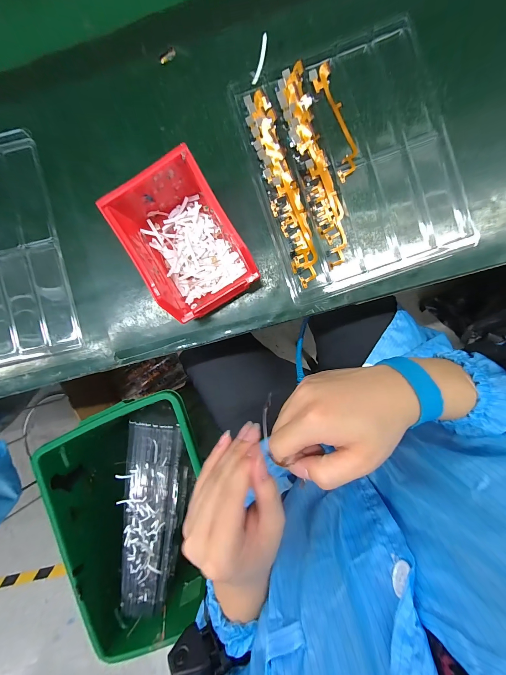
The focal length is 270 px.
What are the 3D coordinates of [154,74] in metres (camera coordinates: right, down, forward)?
(-0.121, -0.323, 0.347)

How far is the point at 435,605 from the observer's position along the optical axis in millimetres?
151

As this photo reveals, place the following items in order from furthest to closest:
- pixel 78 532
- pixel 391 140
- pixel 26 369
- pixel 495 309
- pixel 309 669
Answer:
pixel 495 309, pixel 78 532, pixel 26 369, pixel 391 140, pixel 309 669

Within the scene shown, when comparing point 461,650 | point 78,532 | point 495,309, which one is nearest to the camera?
point 461,650

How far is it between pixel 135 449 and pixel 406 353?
1.755 ft

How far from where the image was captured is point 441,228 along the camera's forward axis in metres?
0.314

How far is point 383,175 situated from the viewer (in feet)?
1.053

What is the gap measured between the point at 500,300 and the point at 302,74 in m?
0.903

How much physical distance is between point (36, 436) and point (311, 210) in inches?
59.50

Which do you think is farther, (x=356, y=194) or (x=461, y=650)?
(x=356, y=194)

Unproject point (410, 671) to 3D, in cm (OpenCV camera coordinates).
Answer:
(8.2, 17.4, 13.5)

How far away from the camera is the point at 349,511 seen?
0.241 meters

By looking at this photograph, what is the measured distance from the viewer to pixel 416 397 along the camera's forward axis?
0.649 feet

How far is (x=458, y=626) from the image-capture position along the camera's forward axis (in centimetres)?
13.8

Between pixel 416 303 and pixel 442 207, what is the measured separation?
2.634 ft

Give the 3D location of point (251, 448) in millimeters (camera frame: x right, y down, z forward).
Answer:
(0, 91, 219)

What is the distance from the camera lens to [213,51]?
1.109 ft

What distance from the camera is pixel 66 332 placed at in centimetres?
35.7

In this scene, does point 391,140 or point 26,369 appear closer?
point 391,140

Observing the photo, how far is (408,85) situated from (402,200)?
0.135 meters

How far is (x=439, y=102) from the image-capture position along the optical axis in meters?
0.319

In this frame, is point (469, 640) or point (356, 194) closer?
point (469, 640)

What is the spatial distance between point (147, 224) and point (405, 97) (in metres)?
0.339
